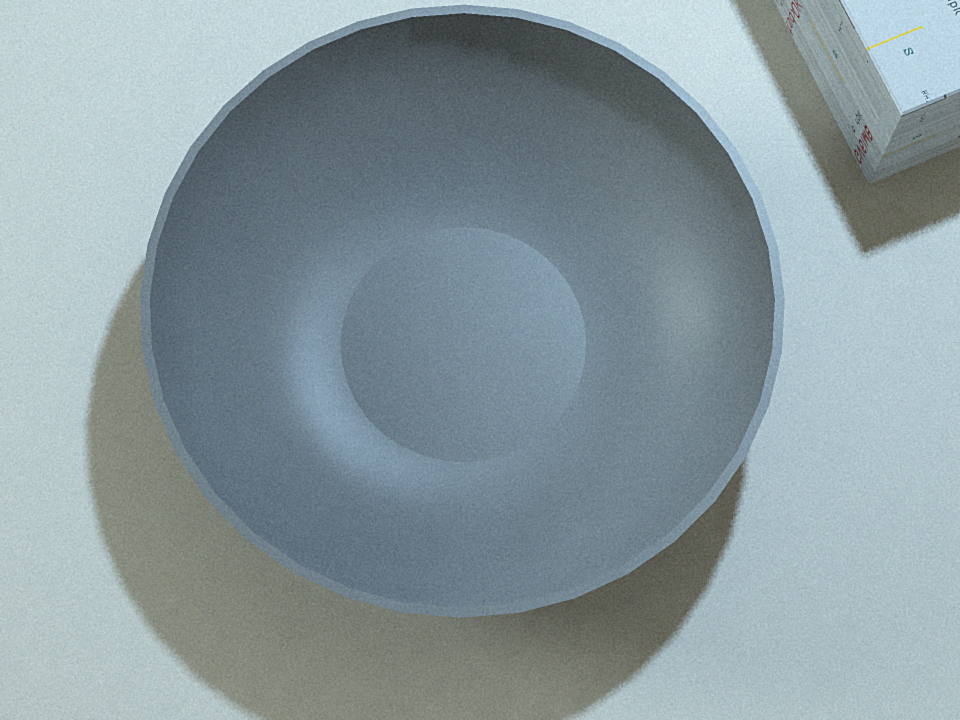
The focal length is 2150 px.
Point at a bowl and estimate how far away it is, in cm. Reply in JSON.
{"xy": [462, 311], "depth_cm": 70.5}
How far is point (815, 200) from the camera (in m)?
0.721
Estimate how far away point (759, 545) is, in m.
0.687
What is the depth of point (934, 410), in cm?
70.0
